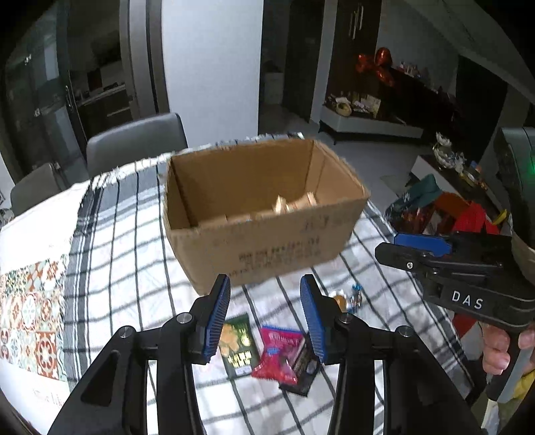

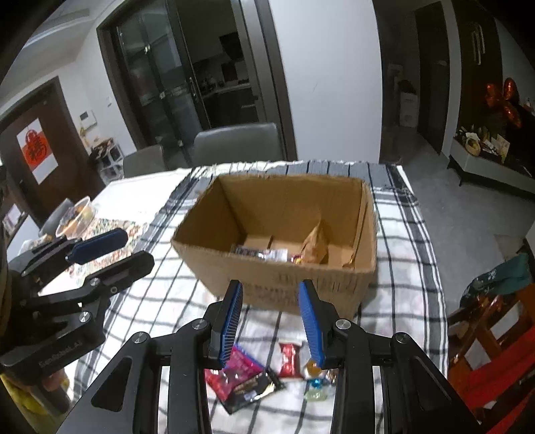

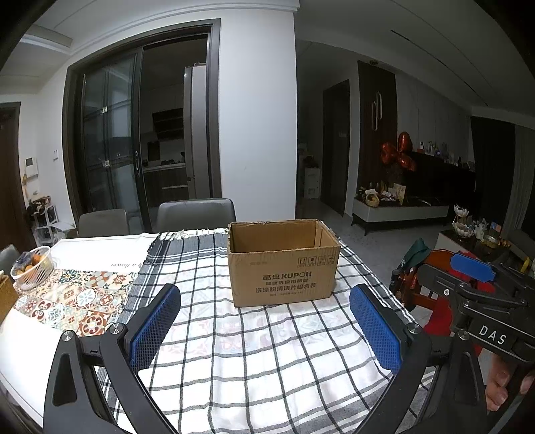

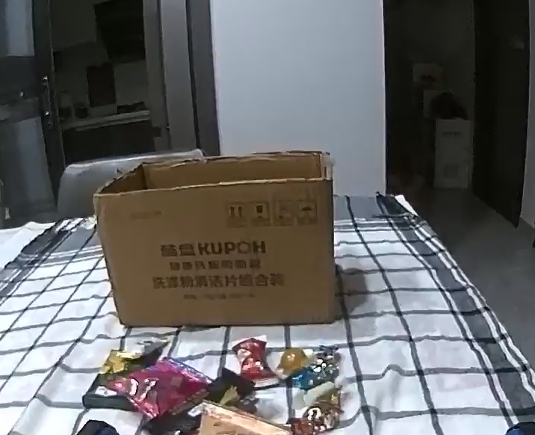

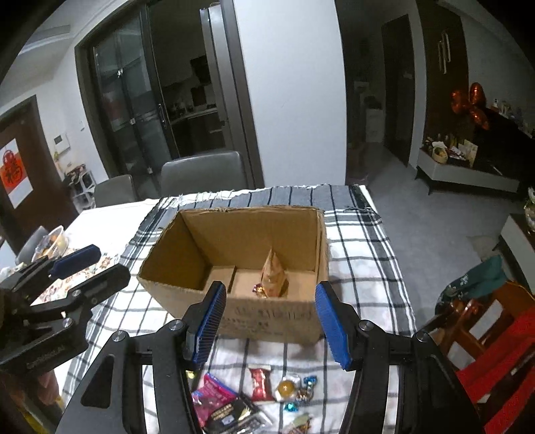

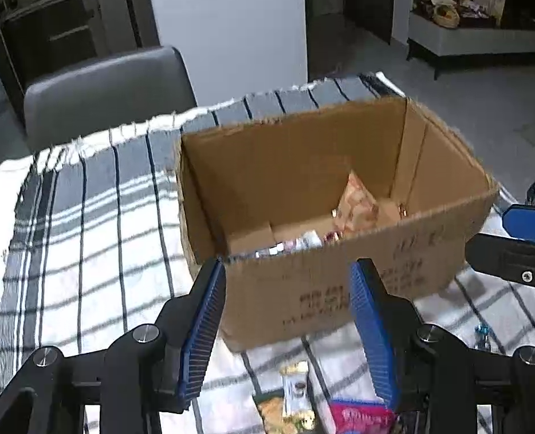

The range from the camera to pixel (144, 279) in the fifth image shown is 0.215 m.
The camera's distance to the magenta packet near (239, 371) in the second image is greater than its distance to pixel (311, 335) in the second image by 0.147 m.
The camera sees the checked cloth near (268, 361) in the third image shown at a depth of 0.317 m.
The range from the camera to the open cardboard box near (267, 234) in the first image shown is 0.211 m.
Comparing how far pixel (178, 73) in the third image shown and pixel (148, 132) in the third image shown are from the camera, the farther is pixel (148, 132) in the third image shown.
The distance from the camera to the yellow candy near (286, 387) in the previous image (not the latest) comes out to 0.219 m.
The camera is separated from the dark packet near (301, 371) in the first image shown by 0.214 m.
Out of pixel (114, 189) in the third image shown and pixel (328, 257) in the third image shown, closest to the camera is pixel (328, 257) in the third image shown.
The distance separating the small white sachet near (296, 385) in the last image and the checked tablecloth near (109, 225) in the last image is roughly 0.318 m.
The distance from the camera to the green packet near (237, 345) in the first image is 0.234 m.
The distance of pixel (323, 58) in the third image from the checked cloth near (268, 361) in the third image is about 3.669 m.
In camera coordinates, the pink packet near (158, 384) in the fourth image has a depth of 0.341 m.
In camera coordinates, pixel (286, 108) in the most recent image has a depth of 0.597 m.
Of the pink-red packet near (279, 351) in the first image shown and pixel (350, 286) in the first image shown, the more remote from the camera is pixel (350, 286) in the first image shown.
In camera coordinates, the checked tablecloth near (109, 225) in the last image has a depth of 0.445 m.
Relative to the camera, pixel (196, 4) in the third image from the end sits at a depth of 1.510 m.
